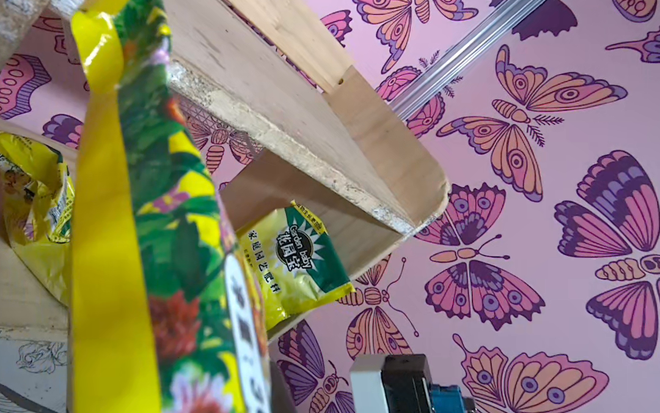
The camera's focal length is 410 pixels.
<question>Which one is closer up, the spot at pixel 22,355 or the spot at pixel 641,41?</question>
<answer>the spot at pixel 22,355</answer>
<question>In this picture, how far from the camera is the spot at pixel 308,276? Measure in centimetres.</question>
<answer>44.1 centimeters</answer>
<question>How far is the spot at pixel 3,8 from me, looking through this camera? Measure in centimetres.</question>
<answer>11.5 centimeters</answer>
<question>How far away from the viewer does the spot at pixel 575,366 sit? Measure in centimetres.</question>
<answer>73.2 centimeters</answer>
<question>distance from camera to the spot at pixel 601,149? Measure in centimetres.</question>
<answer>76.2 centimeters</answer>
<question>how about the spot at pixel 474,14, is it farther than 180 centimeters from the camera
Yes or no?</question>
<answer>no</answer>
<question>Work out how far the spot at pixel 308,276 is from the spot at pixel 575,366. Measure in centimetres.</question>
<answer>49.1 centimeters</answer>
